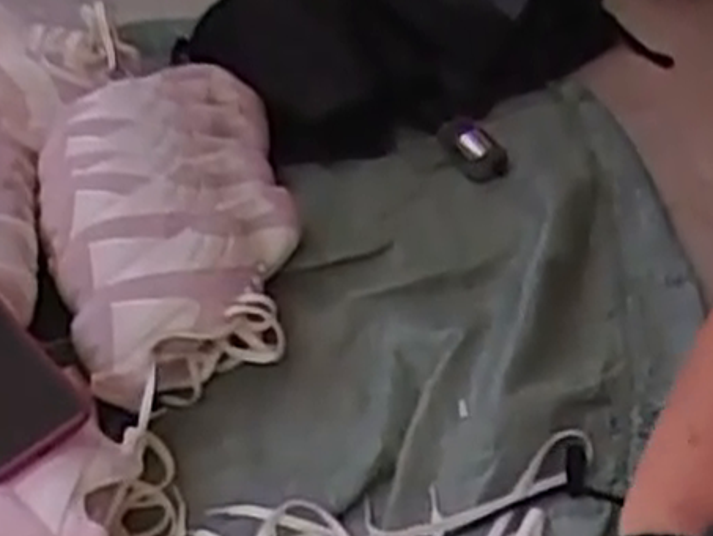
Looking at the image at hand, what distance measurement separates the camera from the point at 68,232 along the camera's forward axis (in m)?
1.012

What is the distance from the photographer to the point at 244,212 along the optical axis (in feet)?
3.340

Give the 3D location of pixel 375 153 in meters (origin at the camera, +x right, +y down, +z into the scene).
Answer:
(0.019, -0.116, 1.231)

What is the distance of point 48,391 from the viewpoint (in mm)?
844

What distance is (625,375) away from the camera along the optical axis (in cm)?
95.1

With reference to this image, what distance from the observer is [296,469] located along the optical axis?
0.957m

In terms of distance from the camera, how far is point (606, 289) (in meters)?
1.024

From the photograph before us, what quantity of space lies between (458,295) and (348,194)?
0.589 ft

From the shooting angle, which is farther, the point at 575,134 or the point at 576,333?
the point at 575,134

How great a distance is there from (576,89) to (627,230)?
23.8 cm

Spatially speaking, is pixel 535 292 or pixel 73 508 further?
pixel 535 292

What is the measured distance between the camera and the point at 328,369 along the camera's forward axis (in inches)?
40.44

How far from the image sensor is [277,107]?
1.172 metres

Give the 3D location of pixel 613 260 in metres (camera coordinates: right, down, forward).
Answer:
(0.223, -0.006, 1.047)

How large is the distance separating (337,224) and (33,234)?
26.2 cm

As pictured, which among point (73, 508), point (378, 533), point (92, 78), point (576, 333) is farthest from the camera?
point (92, 78)

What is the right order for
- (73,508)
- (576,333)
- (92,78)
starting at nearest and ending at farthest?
(73,508), (576,333), (92,78)

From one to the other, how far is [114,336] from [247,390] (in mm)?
125

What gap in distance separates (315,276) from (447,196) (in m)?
0.169

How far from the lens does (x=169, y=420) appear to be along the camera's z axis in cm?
95.4

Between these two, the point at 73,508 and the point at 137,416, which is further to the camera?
the point at 137,416

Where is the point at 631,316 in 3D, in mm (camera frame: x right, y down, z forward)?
(229, 40, 999)

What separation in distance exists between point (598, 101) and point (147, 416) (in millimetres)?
589
